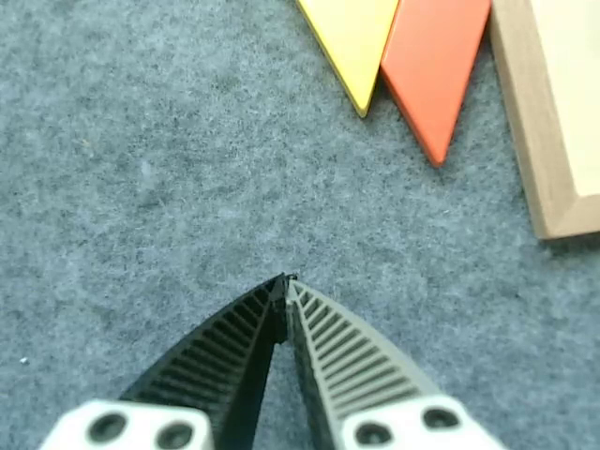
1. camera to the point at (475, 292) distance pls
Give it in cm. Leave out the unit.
12.6
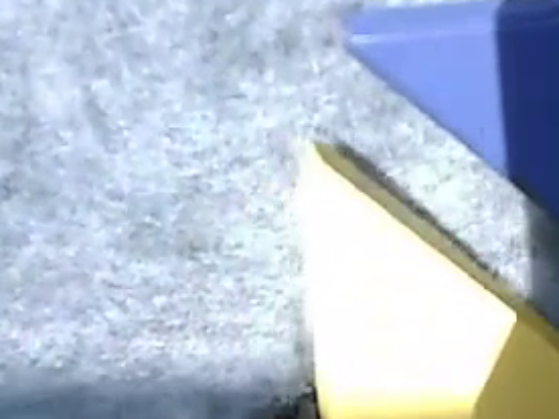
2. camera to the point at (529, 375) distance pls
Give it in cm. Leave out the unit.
10.8
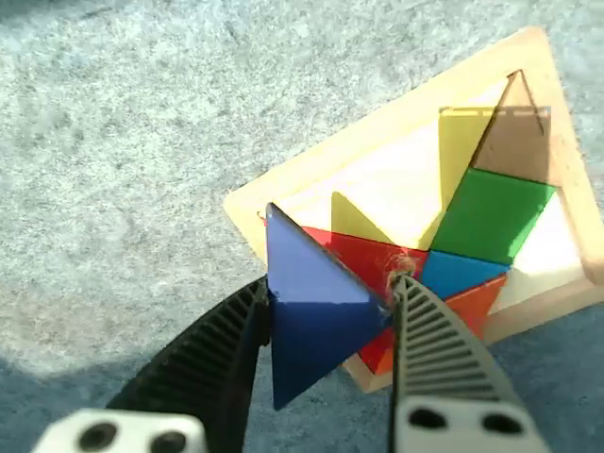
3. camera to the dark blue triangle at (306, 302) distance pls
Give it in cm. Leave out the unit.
11.8
